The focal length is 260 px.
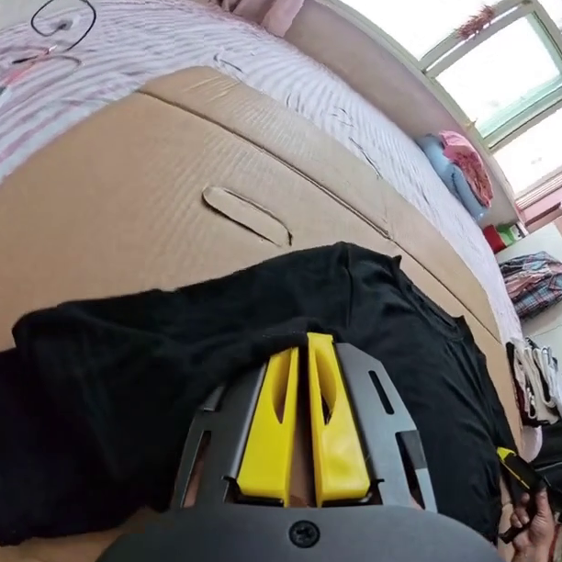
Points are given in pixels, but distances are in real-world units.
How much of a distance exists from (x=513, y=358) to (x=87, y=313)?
1.21m

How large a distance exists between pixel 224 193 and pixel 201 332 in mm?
171

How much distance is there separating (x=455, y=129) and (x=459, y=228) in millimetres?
1228

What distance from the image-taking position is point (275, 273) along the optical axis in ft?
0.85

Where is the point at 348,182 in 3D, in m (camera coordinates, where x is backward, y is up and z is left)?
(-0.489, 0.198, -0.129)

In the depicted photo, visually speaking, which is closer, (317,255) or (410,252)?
(317,255)

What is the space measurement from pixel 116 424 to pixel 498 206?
318.1cm

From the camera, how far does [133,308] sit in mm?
156

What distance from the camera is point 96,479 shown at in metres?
0.09

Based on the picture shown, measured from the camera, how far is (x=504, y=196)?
6.557 ft

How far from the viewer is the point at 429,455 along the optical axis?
0.23 metres

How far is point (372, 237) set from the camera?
0.43 metres

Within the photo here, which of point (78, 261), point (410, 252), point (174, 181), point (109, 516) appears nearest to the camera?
point (109, 516)

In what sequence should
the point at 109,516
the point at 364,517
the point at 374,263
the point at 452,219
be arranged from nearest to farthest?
the point at 364,517 < the point at 109,516 < the point at 374,263 < the point at 452,219

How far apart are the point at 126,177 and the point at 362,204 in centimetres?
39.0

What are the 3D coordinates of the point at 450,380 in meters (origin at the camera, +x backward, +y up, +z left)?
(-0.338, -0.149, -0.274)

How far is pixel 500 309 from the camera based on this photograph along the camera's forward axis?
96.8 centimetres

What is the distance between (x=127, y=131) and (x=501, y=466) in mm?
861

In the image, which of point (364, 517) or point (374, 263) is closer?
point (364, 517)

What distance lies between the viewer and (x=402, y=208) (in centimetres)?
60.9

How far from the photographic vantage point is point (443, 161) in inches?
60.05

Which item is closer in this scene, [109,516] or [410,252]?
[109,516]

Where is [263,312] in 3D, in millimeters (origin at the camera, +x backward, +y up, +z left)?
(-226, -27, 16)
